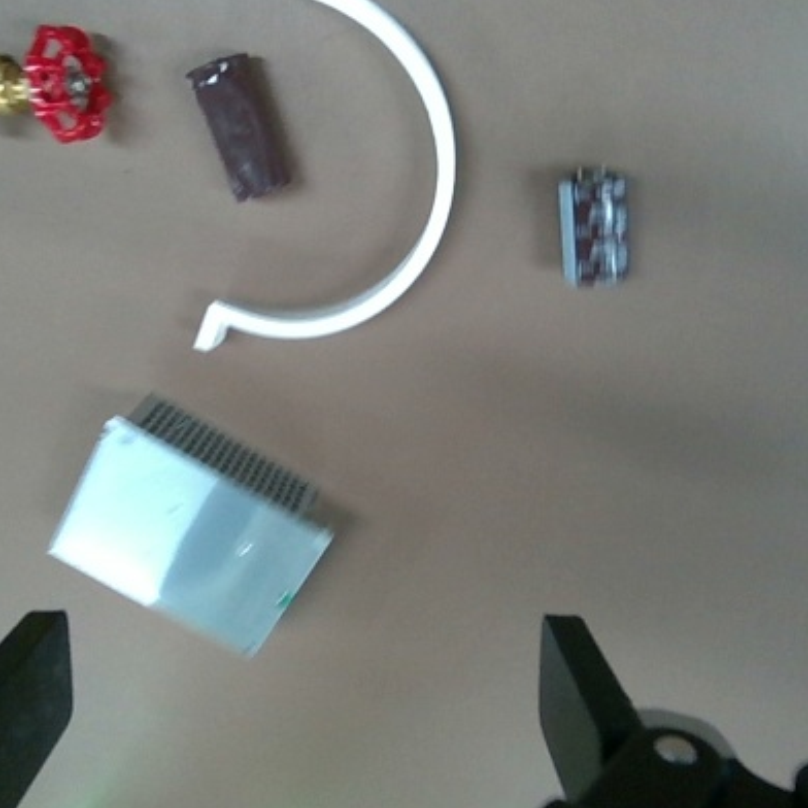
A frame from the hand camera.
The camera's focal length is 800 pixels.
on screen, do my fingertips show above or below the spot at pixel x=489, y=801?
In the 2D image, the fingertips are above the spot at pixel x=489, y=801.
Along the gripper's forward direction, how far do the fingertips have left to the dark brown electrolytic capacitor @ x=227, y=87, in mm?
201 millimeters or so.
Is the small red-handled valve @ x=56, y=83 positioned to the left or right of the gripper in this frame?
I'm going with left.
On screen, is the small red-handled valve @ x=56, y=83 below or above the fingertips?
In the image, the small red-handled valve @ x=56, y=83 is above the fingertips.
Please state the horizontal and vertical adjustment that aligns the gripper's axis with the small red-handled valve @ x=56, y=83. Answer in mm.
It's 117 millimeters left and 162 millimeters up in the gripper's frame.
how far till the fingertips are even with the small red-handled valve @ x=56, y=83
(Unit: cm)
Still 19.0 centimeters.
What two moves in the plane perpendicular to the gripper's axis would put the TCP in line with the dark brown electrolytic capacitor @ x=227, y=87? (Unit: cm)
Move 4.6 centimeters left and 16.3 centimeters up.
